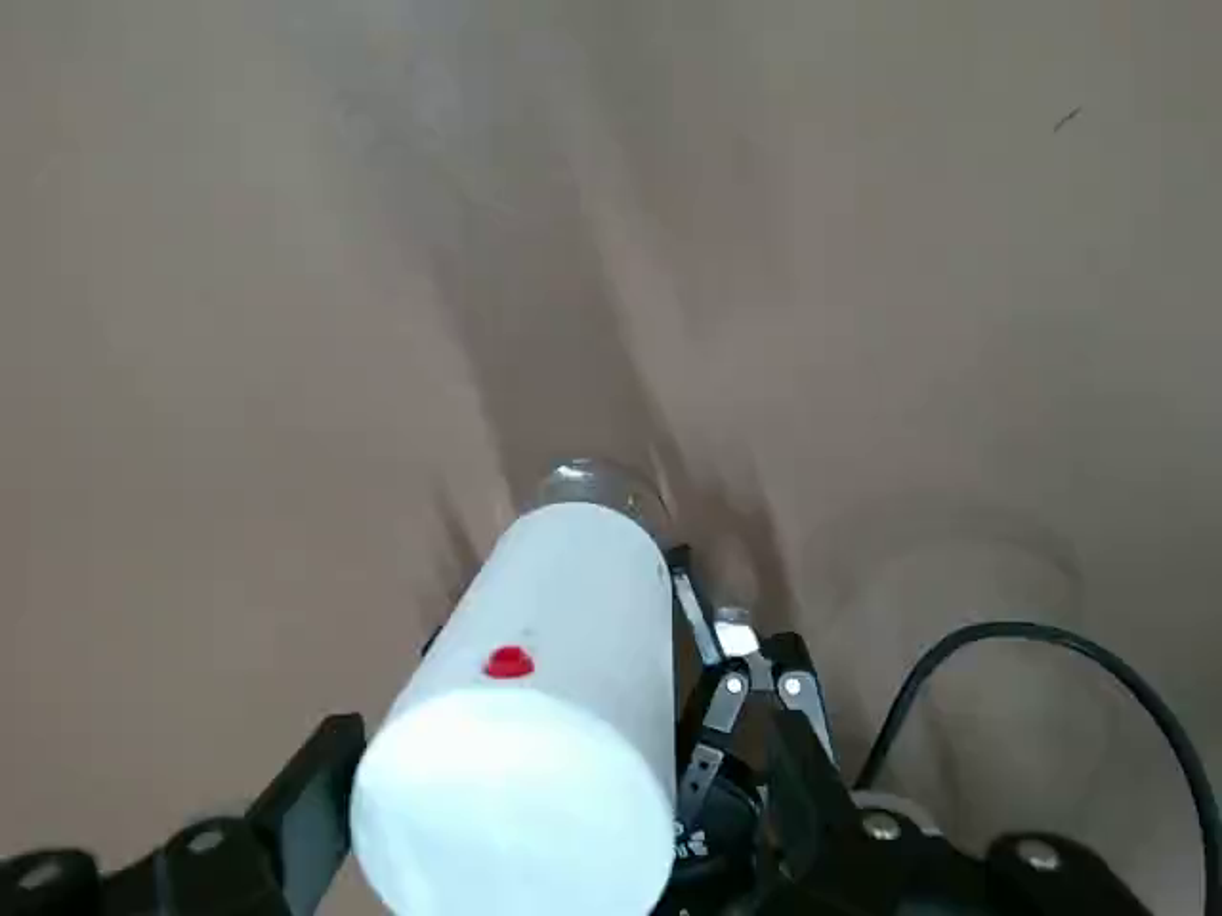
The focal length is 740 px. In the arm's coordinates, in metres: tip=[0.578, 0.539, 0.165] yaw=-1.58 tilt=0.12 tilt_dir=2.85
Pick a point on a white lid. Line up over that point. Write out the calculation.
White lid: at (554, 707)
Spot straight below the gripper: (573, 720)
Offset right in the image ≈ 0.000 m
Offset up in the image ≈ 0.021 m
Image right, in the arm's axes = (cos(yaw), sin(yaw)) = (cos(-1.58), sin(-1.58)) = (-0.009, -1.000)
Image up, in the arm's axes = (-sin(yaw), cos(yaw)) = (1.000, -0.009)
Move = offset right × image right + offset up × image up = 0.000 × (-0.009, -1.000) + 0.021 × (1.000, -0.009) = (0.021, 0.000) m
Target = tip + move = (0.578, 0.539) + (0.021, 0.000) = (0.599, 0.539) m
Length of the move = √(0.021² + 0.000²) = 0.021 m
Already lined up (within 0.02 m)? 0.021 ≥ 0.02, so no
